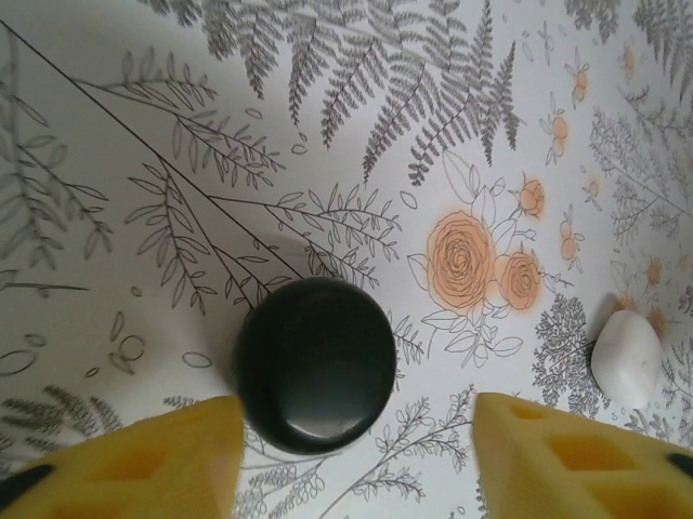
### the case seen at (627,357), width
3.8 cm

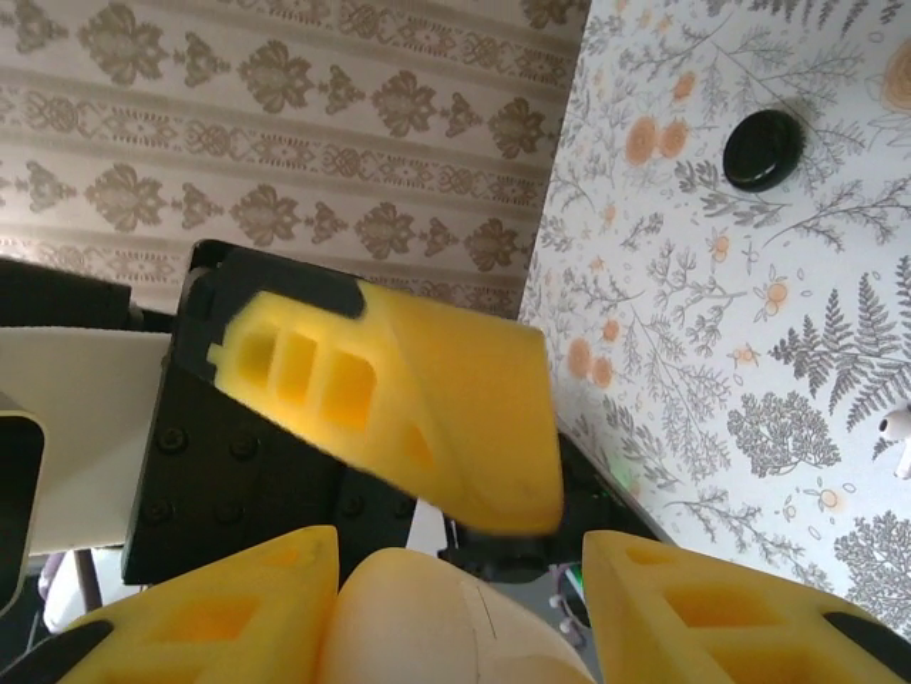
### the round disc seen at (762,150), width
4.7 cm

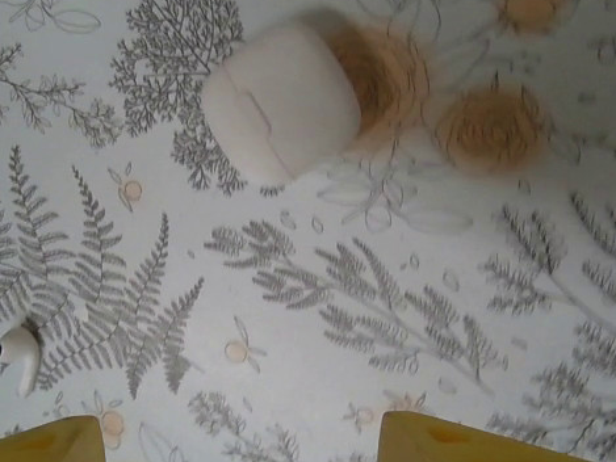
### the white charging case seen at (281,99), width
4.4 cm

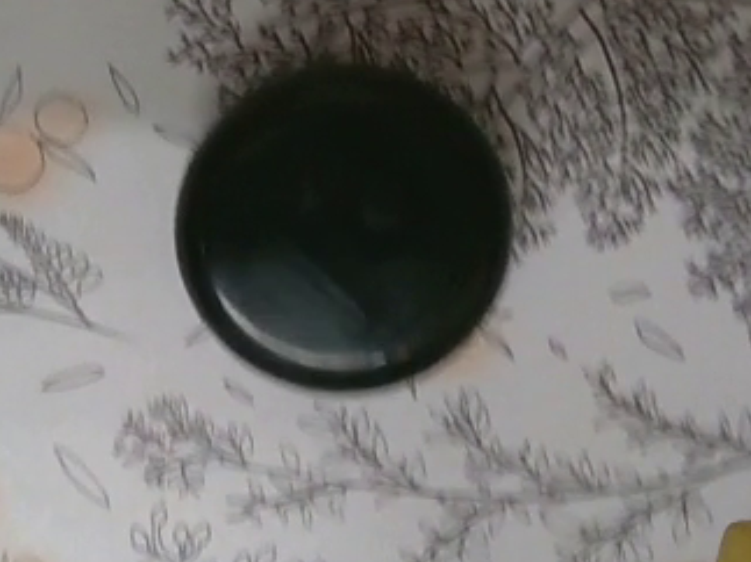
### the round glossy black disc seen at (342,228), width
4.8 cm

